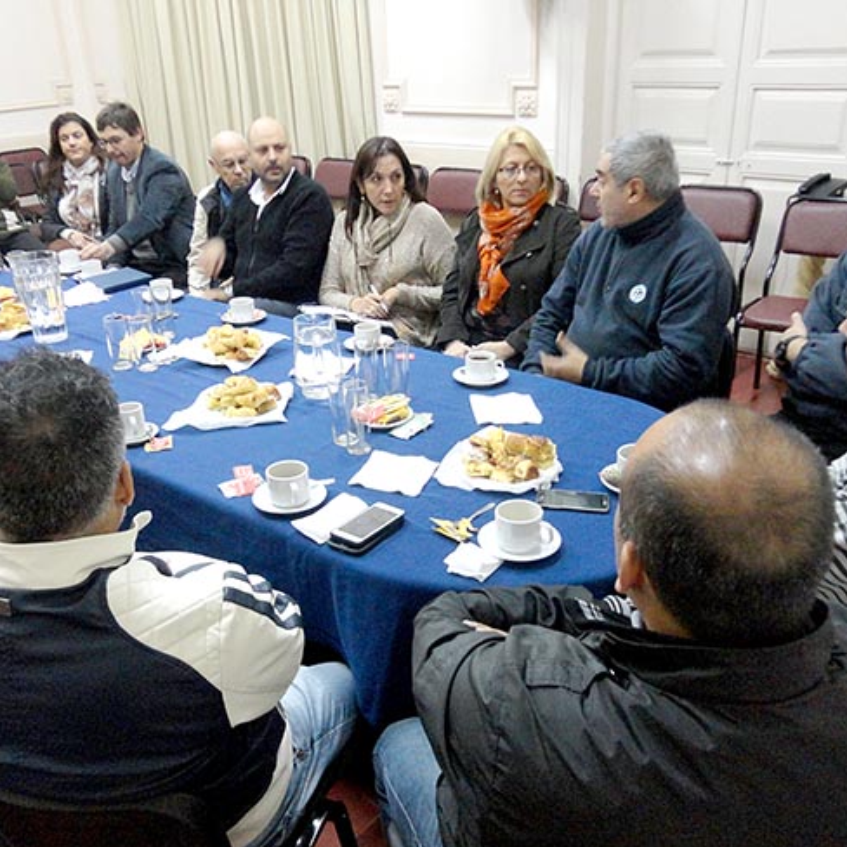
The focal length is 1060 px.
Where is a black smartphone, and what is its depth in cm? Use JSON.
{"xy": [573, 500], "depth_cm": 194.8}
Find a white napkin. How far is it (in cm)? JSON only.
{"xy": [221, 419], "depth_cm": 233.8}
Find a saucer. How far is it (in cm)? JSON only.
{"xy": [519, 558], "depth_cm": 179.6}
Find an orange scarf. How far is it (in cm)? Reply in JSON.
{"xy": [499, 247], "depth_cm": 317.4}
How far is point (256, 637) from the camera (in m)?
1.50
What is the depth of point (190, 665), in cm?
143.8
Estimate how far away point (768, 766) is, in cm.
123.7
